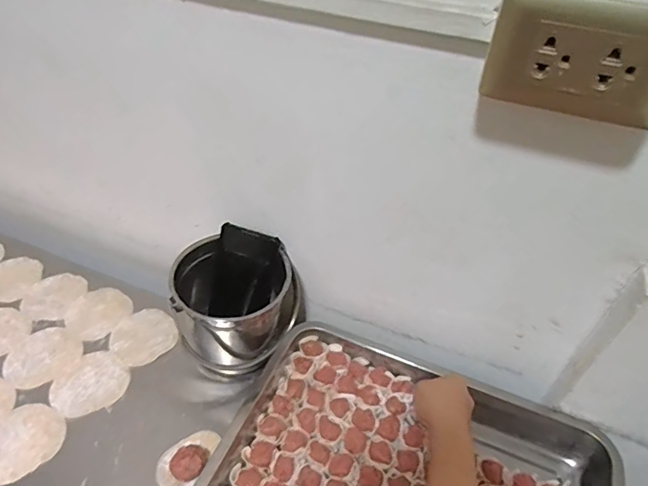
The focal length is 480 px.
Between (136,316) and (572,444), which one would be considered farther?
(136,316)

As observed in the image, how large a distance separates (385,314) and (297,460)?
0.20m

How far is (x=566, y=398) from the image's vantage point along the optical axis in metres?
0.53

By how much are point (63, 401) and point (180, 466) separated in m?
0.17

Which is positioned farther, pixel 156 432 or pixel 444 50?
pixel 156 432

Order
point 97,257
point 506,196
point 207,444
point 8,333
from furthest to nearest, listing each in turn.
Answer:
point 97,257 > point 8,333 > point 207,444 > point 506,196

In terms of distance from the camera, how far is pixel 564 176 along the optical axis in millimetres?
407

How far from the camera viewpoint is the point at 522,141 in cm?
40.1

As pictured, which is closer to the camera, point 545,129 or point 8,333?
point 545,129

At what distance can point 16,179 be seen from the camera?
0.76 m

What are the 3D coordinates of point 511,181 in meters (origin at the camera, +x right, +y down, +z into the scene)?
(0.166, -0.054, 0.428)

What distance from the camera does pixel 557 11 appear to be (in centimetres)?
29.9

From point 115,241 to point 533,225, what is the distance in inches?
22.24

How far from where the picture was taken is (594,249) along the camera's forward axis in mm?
437

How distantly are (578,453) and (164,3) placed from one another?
63.8 cm

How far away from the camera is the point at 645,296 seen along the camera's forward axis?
412 millimetres

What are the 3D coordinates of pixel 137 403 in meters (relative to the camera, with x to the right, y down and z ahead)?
(-0.220, 0.190, 0.571)

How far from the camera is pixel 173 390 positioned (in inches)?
23.10

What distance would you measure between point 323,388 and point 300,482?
0.11 meters

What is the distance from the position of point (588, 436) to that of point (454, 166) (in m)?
0.34

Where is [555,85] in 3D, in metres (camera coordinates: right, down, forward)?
(0.156, -0.106, 0.325)

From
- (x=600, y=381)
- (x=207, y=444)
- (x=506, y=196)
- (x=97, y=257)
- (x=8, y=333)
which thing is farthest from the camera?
(x=97, y=257)

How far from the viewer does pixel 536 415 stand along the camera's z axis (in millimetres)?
549
